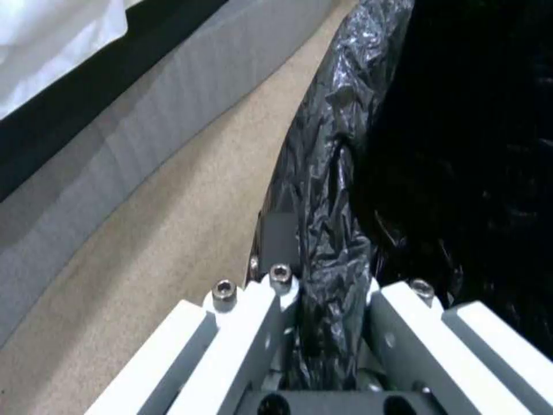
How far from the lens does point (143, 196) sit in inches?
22.93

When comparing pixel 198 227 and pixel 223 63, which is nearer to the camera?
pixel 198 227

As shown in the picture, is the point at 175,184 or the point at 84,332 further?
the point at 175,184

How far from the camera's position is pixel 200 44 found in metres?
0.567

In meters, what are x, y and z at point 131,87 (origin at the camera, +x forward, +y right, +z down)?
(0.481, -0.251, -0.154)

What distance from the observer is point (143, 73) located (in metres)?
0.474

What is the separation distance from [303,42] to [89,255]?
71.8cm

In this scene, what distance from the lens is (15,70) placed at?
0.275m

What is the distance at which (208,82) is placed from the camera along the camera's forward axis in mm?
626

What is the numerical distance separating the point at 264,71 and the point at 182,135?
0.267 metres

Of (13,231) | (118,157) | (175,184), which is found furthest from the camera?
(175,184)

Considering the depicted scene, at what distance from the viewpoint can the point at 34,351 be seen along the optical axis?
433 mm

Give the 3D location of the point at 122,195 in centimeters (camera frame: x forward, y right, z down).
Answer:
(56.3, -31.1, -1.6)

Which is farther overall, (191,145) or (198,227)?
(191,145)

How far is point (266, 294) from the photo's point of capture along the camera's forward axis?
0.087 meters

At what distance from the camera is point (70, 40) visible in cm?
31.1

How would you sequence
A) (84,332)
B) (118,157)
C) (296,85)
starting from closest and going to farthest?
(84,332) → (118,157) → (296,85)

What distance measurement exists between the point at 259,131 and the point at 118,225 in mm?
345

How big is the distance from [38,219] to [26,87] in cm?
20.5

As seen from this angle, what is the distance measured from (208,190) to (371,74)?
0.507 m

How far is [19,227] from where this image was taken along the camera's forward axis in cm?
40.8

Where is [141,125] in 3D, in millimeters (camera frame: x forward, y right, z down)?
(531, -258, -116)

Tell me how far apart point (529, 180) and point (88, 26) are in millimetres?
433
